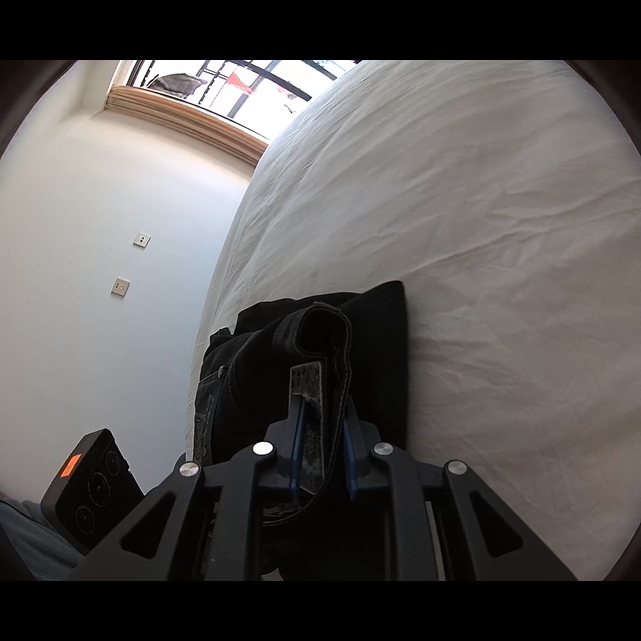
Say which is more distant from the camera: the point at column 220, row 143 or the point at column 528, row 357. point at column 220, row 143
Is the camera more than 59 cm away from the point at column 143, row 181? yes
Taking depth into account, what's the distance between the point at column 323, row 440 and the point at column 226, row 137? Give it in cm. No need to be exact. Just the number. 240
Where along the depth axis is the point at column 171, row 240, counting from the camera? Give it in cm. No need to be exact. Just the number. 114
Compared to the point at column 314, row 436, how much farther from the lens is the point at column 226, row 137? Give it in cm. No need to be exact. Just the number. 138
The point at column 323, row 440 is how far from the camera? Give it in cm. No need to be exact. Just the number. 10
